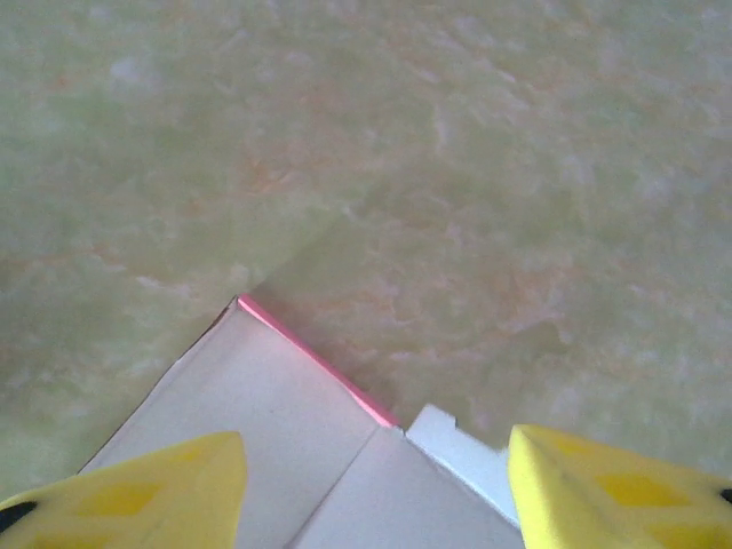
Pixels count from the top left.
Is the pink strip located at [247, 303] beyond where the jaws end up after a 0.3 meters advance along their pointing direction? (yes/no) no
